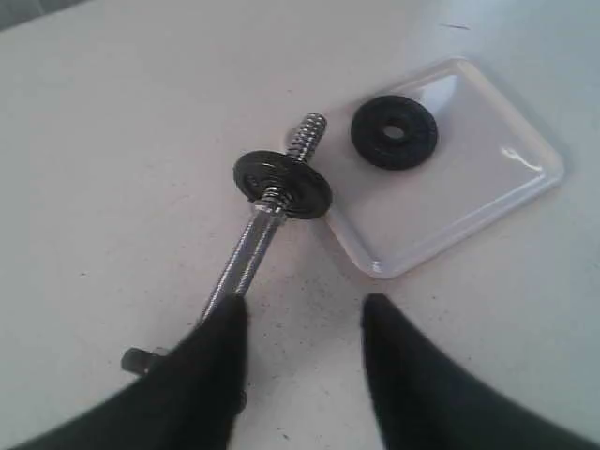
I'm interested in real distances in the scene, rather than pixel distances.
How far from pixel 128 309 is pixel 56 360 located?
0.210ft

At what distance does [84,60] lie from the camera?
0.528m

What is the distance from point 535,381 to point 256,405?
0.226 meters

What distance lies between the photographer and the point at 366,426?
360 millimetres

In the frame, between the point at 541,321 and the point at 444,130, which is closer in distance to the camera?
the point at 541,321

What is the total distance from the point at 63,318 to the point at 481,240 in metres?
0.378

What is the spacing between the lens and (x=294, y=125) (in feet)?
1.628

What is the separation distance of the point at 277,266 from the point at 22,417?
22.6 centimetres

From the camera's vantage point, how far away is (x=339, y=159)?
18.85 inches

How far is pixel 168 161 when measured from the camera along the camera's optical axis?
46.8 cm

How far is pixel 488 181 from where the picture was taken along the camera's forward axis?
1.546ft

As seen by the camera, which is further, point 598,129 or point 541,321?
point 598,129

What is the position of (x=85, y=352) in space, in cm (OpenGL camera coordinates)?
(-17.1, -12.0, -37.5)

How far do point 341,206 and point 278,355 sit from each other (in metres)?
0.153

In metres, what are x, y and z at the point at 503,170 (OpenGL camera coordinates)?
(0.212, 0.035, -0.478)

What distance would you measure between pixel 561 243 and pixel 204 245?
33.6 cm

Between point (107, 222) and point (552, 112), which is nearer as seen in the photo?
point (107, 222)

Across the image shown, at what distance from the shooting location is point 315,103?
1.683 feet

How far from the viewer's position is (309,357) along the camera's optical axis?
0.383 m

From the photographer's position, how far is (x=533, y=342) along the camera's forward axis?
393 mm

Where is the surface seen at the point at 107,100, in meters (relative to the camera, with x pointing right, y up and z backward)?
(-0.206, 0.112, -0.502)
